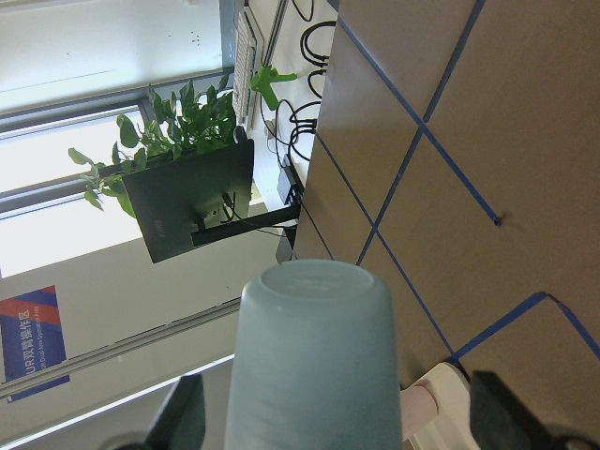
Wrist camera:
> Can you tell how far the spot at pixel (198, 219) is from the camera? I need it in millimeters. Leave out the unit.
1224
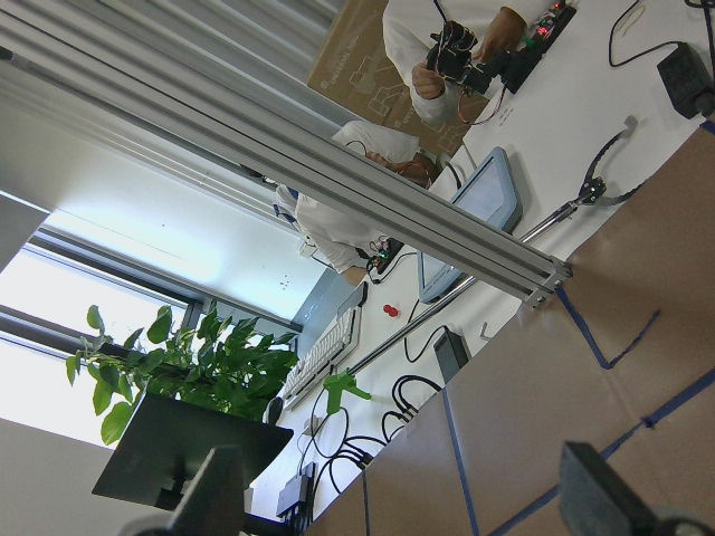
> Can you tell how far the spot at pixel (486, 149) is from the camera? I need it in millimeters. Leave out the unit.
1143
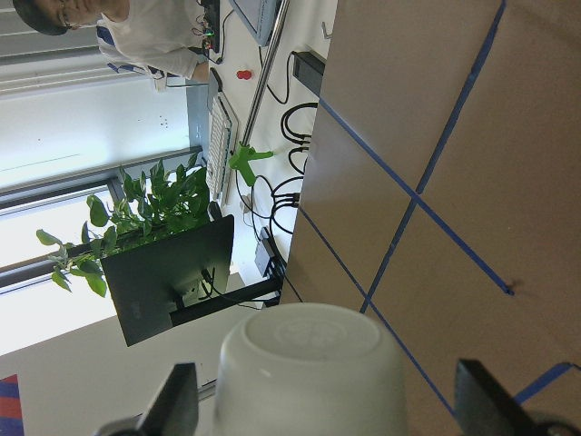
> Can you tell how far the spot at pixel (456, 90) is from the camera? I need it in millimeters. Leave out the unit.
440
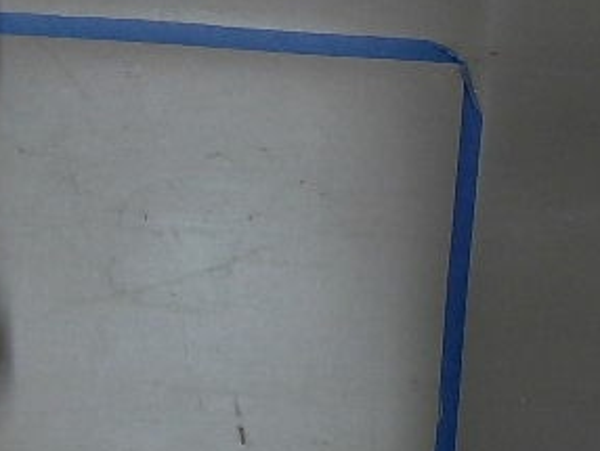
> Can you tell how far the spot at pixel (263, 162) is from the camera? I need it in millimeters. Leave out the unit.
463
